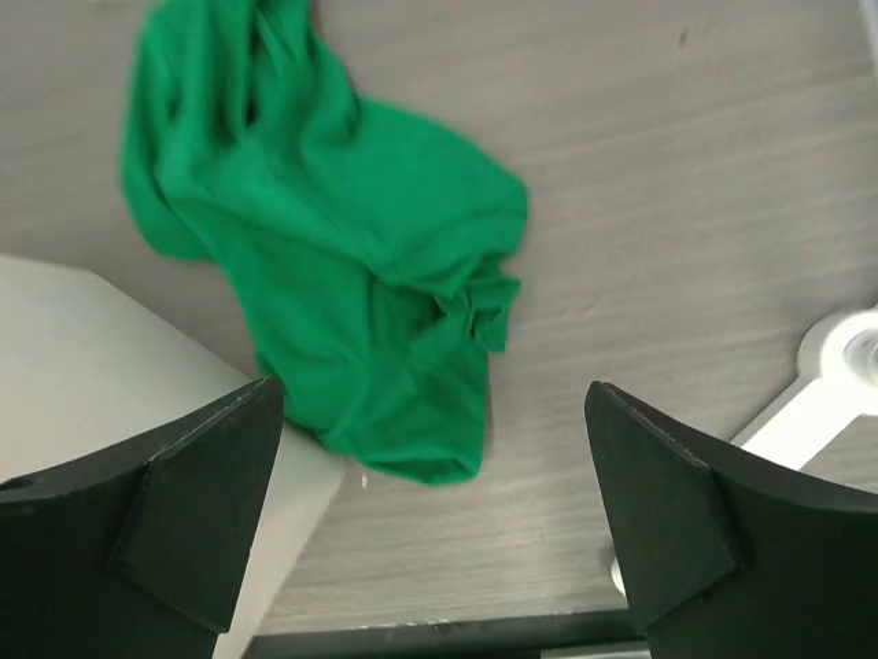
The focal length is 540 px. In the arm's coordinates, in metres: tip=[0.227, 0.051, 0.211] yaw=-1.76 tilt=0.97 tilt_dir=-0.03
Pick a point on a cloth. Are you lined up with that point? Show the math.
Cloth: at (358, 225)
Where the gripper would land if lowered straight down: (504, 381)
Gap right in the image ≈ -0.065 m
Gap up in the image ≈ 0.079 m
Image right, in the arm's axes = (cos(yaw), sin(yaw)) = (cos(-1.76), sin(-1.76)) = (-0.188, -0.982)
Image up, in the arm's axes = (-sin(yaw), cos(yaw)) = (0.982, -0.188)
Move = gap right × image right + gap up × image up = -0.065 × (-0.188, -0.982) + 0.079 × (0.982, -0.188) = (0.090, 0.049) m
Target = tip + move = (0.227, 0.051) + (0.090, 0.049) = (0.317, 0.100) m
Distance to move = √(0.090² + 0.049²) = 0.102 m
Lined up (within 0.02 m)? 0.102 ≥ 0.02, so no
